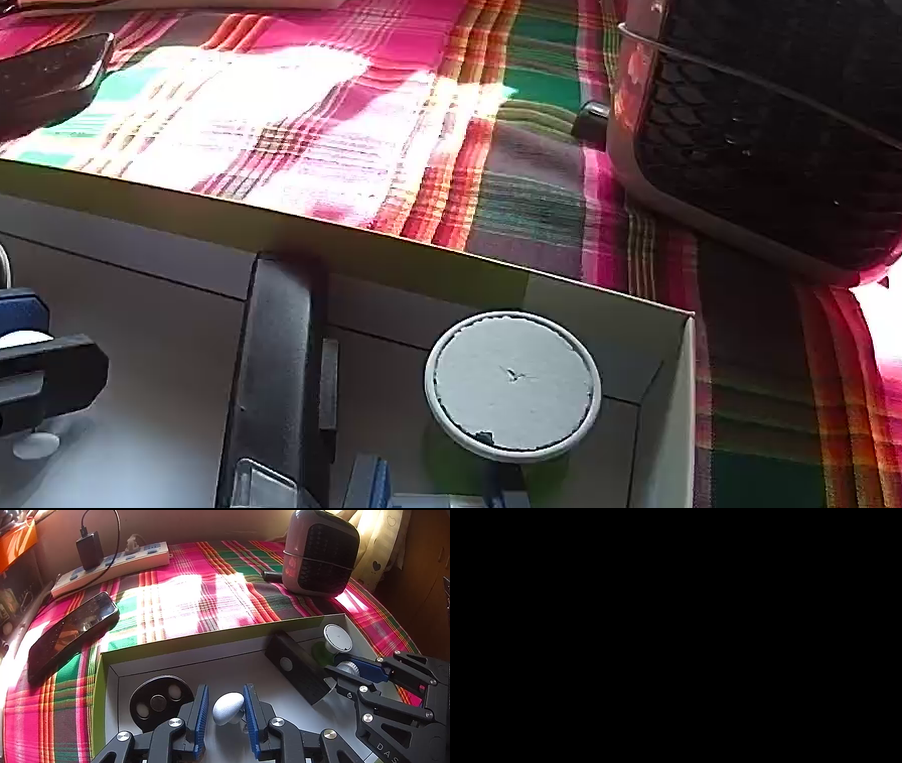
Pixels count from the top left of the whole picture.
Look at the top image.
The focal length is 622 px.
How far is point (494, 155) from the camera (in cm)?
22.2
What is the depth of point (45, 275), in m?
0.171
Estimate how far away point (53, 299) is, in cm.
16.5
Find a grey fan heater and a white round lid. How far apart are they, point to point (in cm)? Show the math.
Grey fan heater: pixel (797, 67), depth ≈ 14.0 cm
White round lid: pixel (512, 384), depth ≈ 11.6 cm
Offset across the image ≈ 12.0 cm
Depth offset = 14.0 − 11.6 = 2.4 cm
Straight-line distance = √(offset across the image² + depth offset²) = √(12.0² + 2.4²) = 12.2 cm
